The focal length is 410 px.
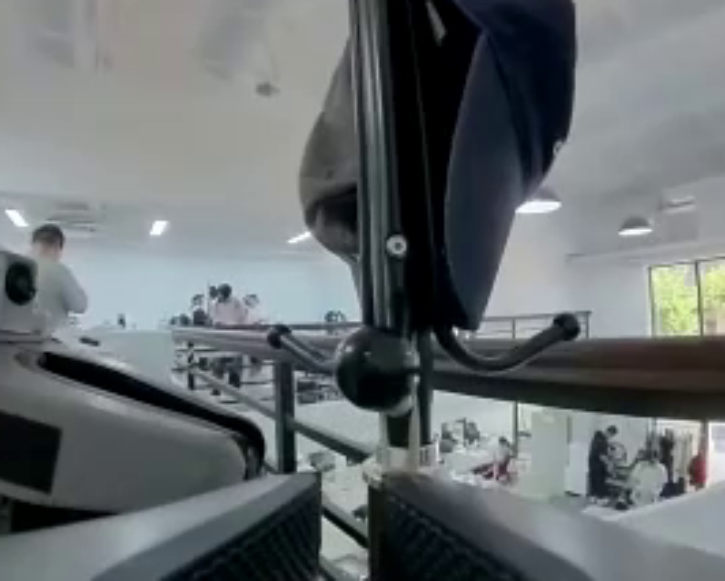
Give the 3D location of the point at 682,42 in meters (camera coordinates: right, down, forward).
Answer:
(3.017, -2.293, 2.935)

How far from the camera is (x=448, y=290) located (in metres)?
0.199

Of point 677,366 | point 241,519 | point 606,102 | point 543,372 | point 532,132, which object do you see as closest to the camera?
point 241,519

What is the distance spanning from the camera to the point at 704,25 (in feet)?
8.799

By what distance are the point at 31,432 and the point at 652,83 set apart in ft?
16.905

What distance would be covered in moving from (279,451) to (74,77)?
3.920 metres

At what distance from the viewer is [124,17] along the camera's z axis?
102.27 inches

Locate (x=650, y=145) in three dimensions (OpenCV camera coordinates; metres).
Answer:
(3.657, -1.805, 4.465)

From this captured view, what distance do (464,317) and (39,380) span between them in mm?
168

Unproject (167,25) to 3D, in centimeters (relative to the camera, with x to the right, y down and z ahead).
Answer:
(-157.6, -213.8, 279.1)

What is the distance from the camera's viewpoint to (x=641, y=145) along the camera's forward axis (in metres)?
4.511

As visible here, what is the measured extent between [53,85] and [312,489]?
459.3cm

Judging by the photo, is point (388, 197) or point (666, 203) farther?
point (666, 203)

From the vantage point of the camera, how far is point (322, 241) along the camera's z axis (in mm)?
300

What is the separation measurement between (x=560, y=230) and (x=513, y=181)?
20.871ft

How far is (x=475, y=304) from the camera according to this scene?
186mm

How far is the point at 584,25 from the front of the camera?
3.058m

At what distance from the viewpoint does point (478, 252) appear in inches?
7.03

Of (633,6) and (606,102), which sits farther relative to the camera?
(606,102)

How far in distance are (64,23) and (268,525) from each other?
12.867 ft

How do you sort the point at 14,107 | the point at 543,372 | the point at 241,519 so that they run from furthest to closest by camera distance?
the point at 14,107, the point at 543,372, the point at 241,519

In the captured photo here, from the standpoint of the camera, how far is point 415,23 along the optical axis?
22.0 centimetres
